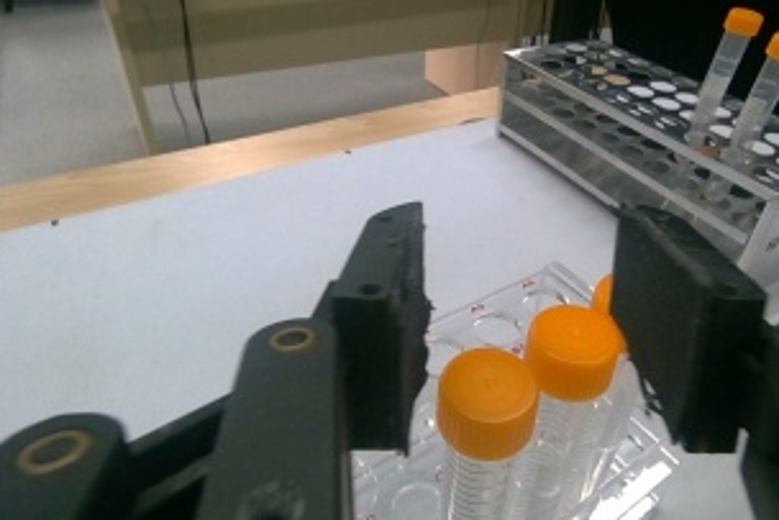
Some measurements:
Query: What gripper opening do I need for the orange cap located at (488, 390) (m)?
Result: Roughly 0.019 metres
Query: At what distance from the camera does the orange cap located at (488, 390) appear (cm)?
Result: Roughly 11.1 centimetres
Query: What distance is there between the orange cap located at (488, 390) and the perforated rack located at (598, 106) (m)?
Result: Roughly 0.300 metres
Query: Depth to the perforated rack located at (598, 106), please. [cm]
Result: Roughly 37.2 centimetres
